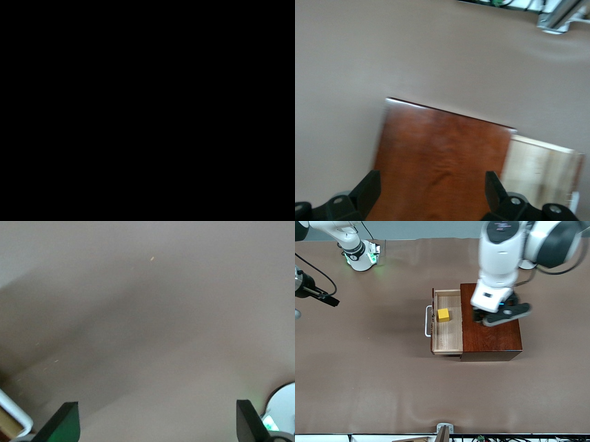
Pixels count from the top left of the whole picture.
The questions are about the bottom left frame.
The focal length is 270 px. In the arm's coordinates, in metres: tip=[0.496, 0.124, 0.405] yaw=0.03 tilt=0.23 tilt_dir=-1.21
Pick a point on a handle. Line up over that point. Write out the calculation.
Handle: pixel (3, 399)
Going straight down, the gripper lands at: (153, 274)
Gap right in the picture ~ -0.262 m
Gap up in the picture ~ -0.178 m
Picture right, in the arm's axes = (cos(yaw), sin(yaw)) = (cos(0.03), sin(0.03)) = (1.000, 0.030)
Picture up, in the arm's axes = (-sin(yaw), cos(yaw)) = (-0.030, 1.000)
Move = gap right * picture right + gap up * picture up = -0.262 * (1.000, 0.030) + (-0.178) * (-0.030, 1.000) = (-0.257, -0.186) m
New position = tip + move = (0.496, 0.124) + (-0.257, -0.186) = (0.239, -0.062) m
Distance to move = sqrt((-0.257)**2 + (-0.186)**2) = 0.317 m
Lined up before the move (within 0.02 m)? 0.317 >= 0.02, so no
